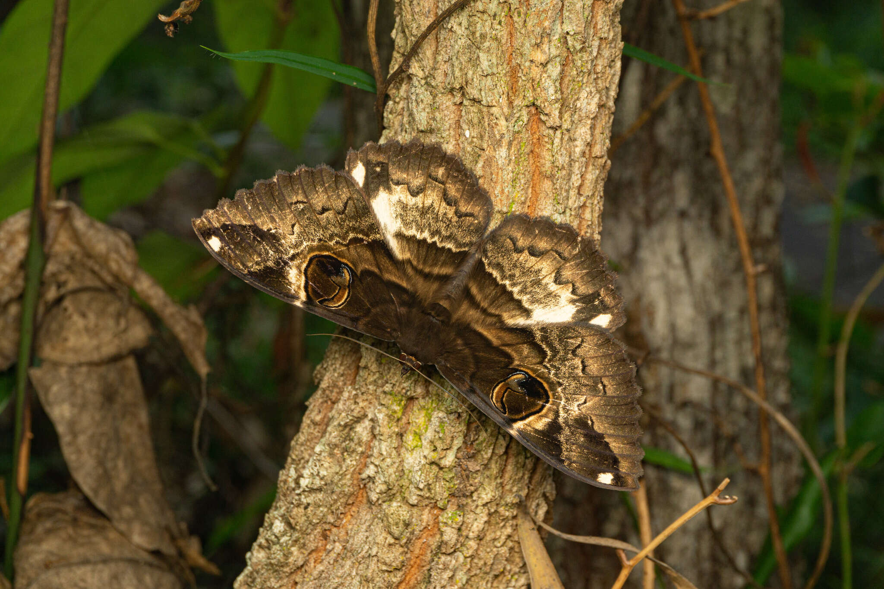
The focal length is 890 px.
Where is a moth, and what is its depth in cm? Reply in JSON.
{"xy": [451, 293], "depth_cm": 19.9}
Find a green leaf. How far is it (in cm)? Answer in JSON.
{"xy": [308, 66], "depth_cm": 19.5}
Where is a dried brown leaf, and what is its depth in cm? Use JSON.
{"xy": [108, 446], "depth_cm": 23.1}
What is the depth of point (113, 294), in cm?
23.6
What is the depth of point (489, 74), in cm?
18.3
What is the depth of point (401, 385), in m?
0.19
